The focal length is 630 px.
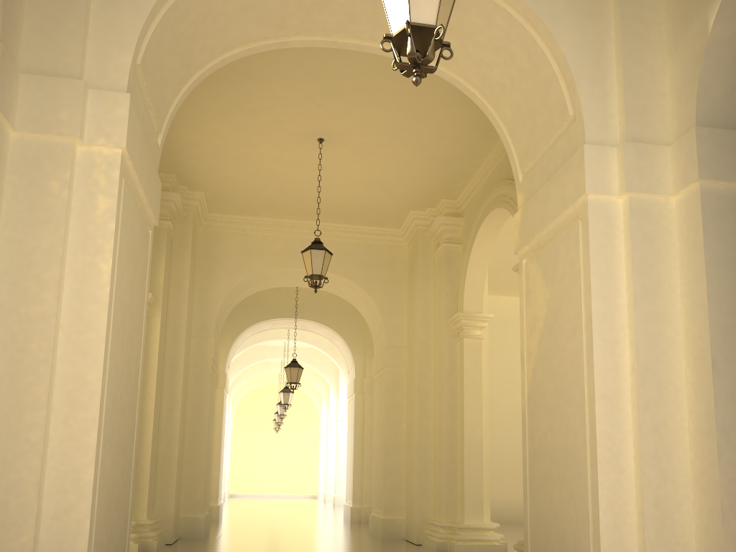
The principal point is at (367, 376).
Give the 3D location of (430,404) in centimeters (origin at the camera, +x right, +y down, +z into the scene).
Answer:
(122, 55, 1238)

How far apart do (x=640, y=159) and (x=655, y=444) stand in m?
2.29

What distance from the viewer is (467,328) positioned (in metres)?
11.6

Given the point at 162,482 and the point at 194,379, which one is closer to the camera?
the point at 162,482

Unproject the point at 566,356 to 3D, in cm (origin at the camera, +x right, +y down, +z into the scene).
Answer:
(168, -17, 533)

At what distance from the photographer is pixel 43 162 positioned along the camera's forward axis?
4.32 m

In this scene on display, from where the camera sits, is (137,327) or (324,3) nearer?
(137,327)

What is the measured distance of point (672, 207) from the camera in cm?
510

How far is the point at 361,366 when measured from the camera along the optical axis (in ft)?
58.8

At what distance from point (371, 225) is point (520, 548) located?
8093 mm

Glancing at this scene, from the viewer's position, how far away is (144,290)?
5.59 metres

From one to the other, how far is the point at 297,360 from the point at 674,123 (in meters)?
22.4

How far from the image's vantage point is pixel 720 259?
475cm

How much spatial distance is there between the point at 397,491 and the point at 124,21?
10.1 m

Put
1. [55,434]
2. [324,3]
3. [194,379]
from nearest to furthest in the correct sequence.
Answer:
[55,434] → [324,3] → [194,379]

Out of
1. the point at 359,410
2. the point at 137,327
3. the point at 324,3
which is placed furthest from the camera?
the point at 359,410

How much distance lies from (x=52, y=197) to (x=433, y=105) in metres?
6.32

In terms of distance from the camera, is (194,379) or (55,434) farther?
(194,379)

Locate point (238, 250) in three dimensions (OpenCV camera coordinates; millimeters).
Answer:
(-2728, -2649, 13238)

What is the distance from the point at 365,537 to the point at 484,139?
7.99m

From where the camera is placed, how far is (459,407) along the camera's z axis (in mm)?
11583

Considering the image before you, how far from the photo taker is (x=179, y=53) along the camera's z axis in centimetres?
551

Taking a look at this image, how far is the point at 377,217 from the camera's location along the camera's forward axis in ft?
43.0
